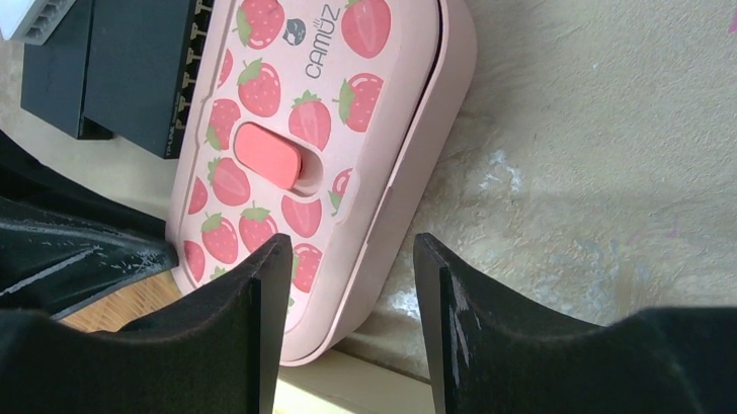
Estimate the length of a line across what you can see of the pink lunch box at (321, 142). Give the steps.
Physical size ~ 11.2 cm
Edges: (195, 89), (424, 187)
Size in the image = sqrt((424 - 195)**2 + (187 - 89)**2) = 249 px
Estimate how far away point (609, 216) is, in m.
0.166
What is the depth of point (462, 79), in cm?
16.5
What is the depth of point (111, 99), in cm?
29.4
